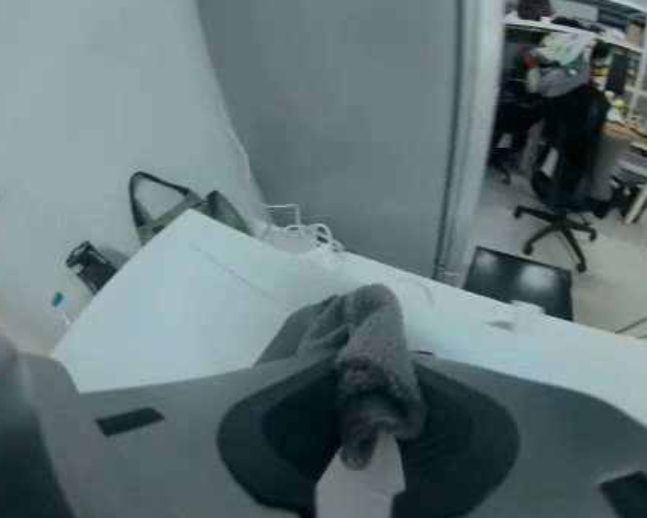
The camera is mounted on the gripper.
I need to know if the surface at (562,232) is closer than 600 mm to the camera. no
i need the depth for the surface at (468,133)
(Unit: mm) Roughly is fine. around 278 mm
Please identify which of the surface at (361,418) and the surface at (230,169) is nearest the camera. the surface at (361,418)
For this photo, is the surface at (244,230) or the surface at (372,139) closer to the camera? the surface at (372,139)
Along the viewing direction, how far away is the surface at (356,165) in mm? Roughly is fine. around 433 mm
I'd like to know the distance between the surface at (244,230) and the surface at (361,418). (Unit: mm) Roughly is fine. around 538 mm
